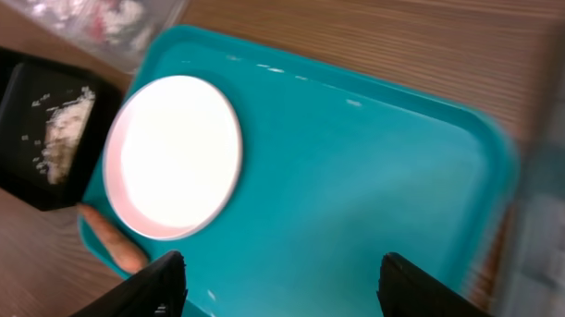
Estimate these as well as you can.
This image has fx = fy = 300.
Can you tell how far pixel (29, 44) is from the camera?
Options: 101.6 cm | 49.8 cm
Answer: 49.8 cm
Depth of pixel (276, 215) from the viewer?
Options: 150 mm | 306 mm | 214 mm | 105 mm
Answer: 306 mm
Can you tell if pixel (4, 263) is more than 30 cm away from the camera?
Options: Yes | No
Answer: Yes
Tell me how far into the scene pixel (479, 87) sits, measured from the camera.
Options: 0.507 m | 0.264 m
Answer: 0.264 m
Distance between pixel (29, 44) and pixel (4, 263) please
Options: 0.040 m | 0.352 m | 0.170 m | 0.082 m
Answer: 0.352 m
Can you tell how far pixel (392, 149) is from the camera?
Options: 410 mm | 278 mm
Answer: 278 mm
